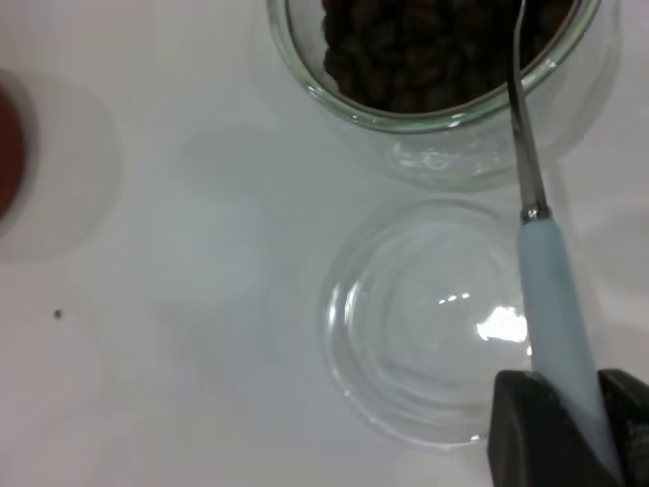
Now find how far the spot at pixel [130, 53] is from the spot at pixel [151, 220]. Measure in centimetres. Number only. 7.8
Is the spot at pixel [624, 205] more in the foreground than the spot at pixel [289, 407]? Yes.
Which lies at the greater depth: the spot at pixel [564, 225] or the spot at pixel [132, 289]? spot at pixel [132, 289]
How far into the scene is the spot at pixel [151, 220], counting from the camera? Measure in centimetres. Number only. 27.4
How far do you reckon the spot at pixel [367, 216] is from the spot at pixel [289, 407]? Measure in centimetres. Number only. 8.2
Camera-to-spot at pixel [130, 53] range? Measure in centimetres. Number only. 28.4
